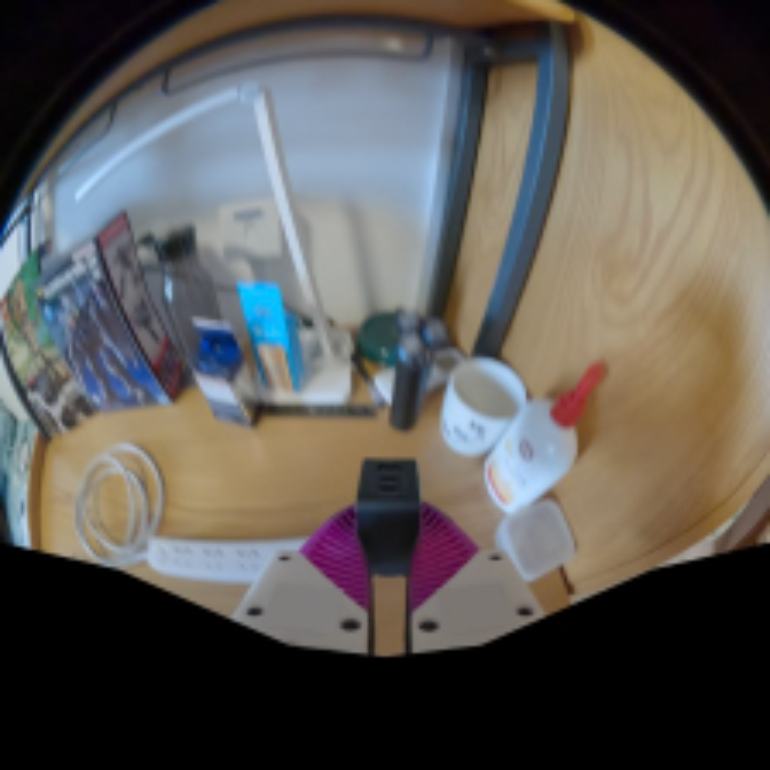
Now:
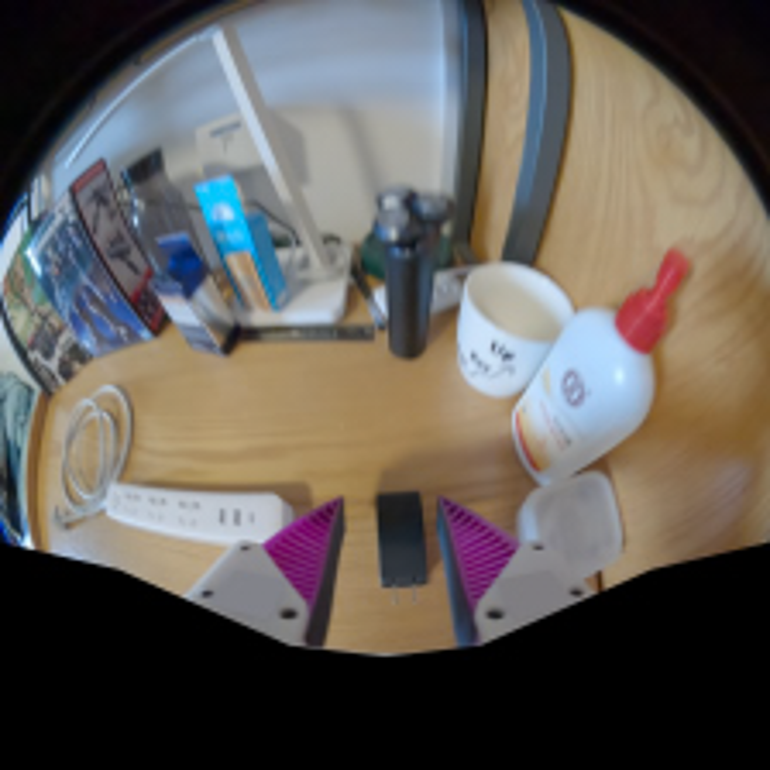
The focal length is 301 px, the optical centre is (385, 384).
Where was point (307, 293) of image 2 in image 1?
[321, 377]
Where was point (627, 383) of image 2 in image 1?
[559, 447]
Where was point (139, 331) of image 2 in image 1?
[156, 396]
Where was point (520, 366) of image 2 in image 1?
[489, 435]
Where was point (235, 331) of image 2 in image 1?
[259, 407]
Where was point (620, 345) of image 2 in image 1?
[554, 425]
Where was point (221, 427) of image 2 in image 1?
[259, 489]
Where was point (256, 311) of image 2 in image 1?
[278, 391]
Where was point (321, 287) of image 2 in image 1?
[332, 372]
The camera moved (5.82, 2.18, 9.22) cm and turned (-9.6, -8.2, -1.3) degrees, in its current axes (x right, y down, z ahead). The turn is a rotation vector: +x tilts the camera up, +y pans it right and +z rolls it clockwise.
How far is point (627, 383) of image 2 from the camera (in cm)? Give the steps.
In image 1: (559, 447)
Lens distortion: too large to triangulate
Estimated depth ≈ 11.1 cm
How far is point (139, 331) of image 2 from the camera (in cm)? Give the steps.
In image 1: (156, 396)
Lens distortion: too large to triangulate
Estimated depth ≈ 31.5 cm
